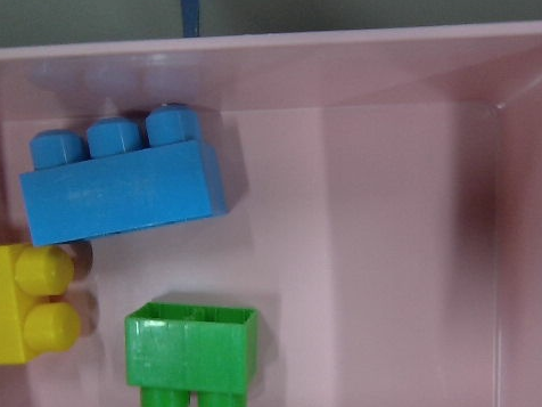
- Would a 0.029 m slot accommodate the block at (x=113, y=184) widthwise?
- nope
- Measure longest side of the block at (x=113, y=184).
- 0.099 m
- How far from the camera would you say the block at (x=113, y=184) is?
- 0.266 m
